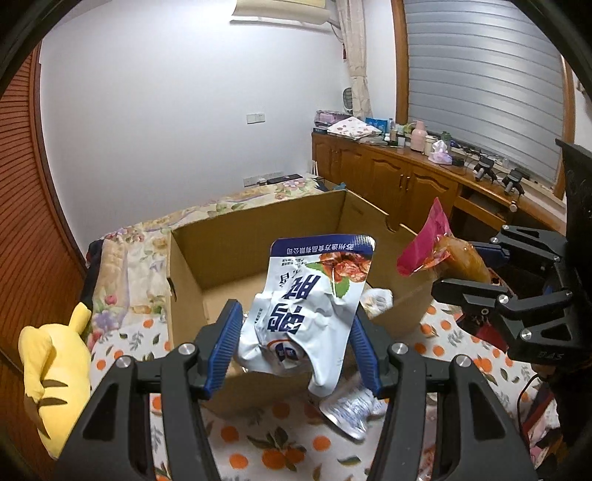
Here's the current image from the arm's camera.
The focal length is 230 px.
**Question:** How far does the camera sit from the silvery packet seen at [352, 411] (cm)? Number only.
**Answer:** 18.8

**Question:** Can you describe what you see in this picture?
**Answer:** My black and blue gripper holds a white and blue food packet over an open cardboard box on a table with an orange-patterned cloth, while another gripper at the right holds a pink-topped packet, in a room with wooden cabinets and a yellow plush toy.

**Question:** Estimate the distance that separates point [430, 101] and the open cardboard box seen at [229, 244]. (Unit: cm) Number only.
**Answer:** 189.6

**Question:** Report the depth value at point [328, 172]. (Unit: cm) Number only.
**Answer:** 211.7

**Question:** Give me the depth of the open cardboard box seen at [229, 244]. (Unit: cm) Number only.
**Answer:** 34.4

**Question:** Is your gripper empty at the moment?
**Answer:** No, it's holding a packet.

